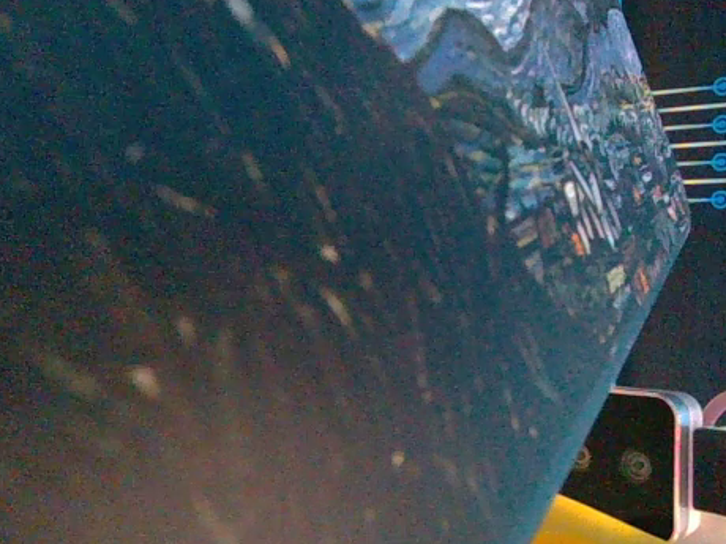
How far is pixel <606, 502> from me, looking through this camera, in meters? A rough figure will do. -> ~0.17 m
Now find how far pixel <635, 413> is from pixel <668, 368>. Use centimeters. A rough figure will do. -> ~50 cm
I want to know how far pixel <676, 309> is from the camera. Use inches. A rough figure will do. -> ~24 in
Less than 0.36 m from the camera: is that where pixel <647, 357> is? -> nope
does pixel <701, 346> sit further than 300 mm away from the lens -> yep
